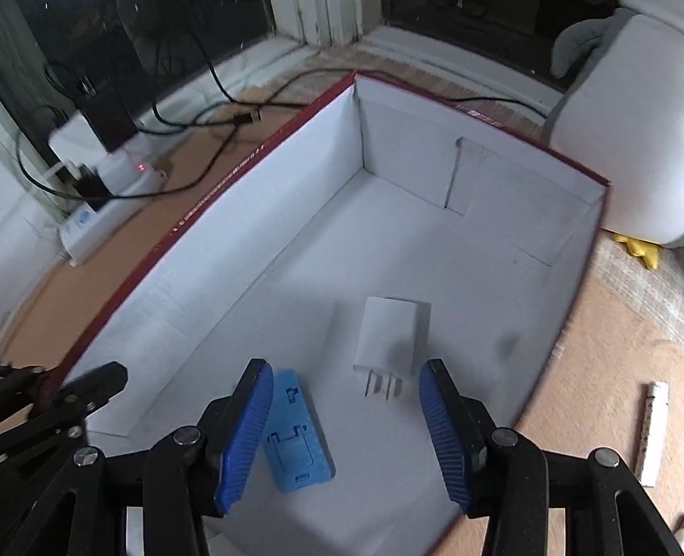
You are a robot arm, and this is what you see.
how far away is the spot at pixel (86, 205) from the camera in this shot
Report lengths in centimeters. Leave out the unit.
30.5

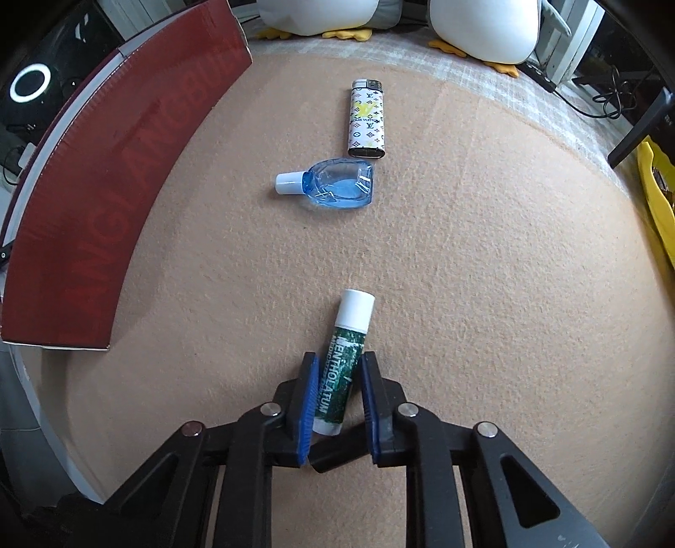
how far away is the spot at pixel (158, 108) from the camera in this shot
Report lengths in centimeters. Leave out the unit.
12.1

